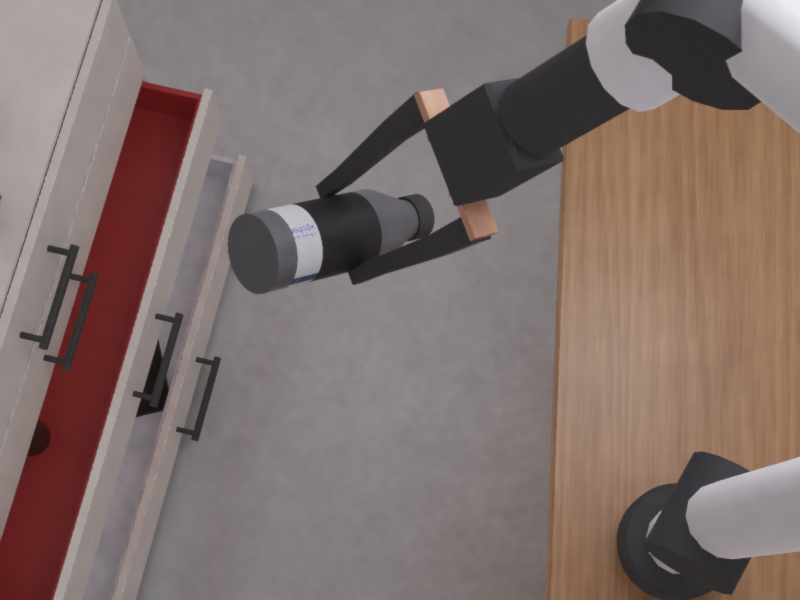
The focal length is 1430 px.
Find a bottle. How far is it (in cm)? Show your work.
Location: (322, 237)
Edges: (322, 198), (340, 273)
Span in pixels = sqrt((340 - 322)^2 + (273 - 198)^2) = 77 px
True span: about 4.8 cm
Distance = focal length * true span / span in pixels = 1430 * 4.8 / 77 = 89.1 cm
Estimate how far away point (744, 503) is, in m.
0.899
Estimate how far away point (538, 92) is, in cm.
74.0
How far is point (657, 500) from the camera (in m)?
1.183
